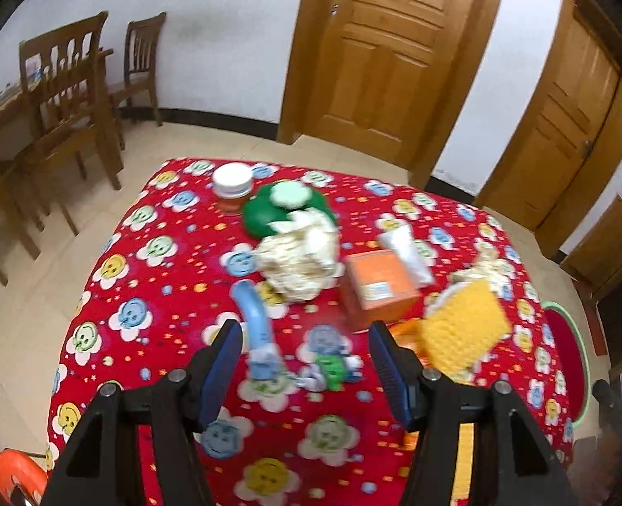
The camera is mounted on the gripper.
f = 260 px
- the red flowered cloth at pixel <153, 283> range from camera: 7.5 inches
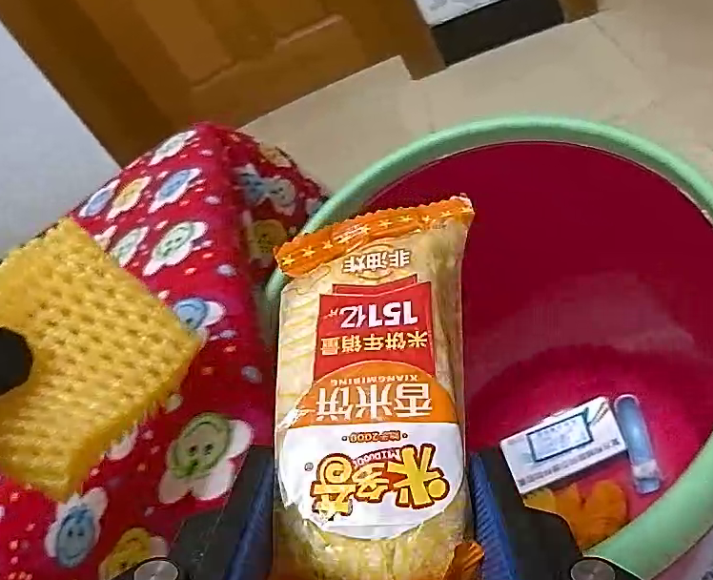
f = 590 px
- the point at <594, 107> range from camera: 44.0 inches
